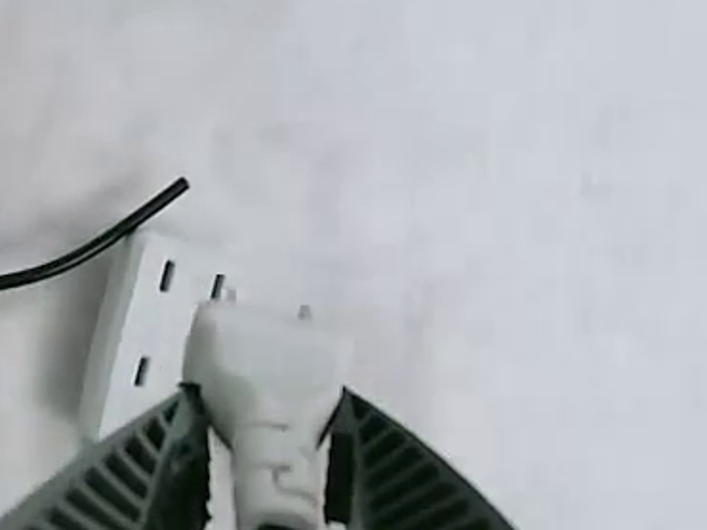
Between the spot at (67, 260) and the spot at (559, 296), the one that lies farther from the camera is the spot at (559, 296).
A string stretched from the spot at (345, 69) to the spot at (67, 260) would measure 0.092 metres.
The distance between the camera and the spot at (256, 330) comes out to 0.128 metres.
The extra depth of the spot at (570, 224) over the spot at (31, 115) is 0.067 metres.
Of the two, the spot at (126, 336) and the spot at (345, 69), the one nearest the camera is the spot at (126, 336).
distance from the spot at (570, 224) to the spot at (559, 296) is roughly 0.022 metres
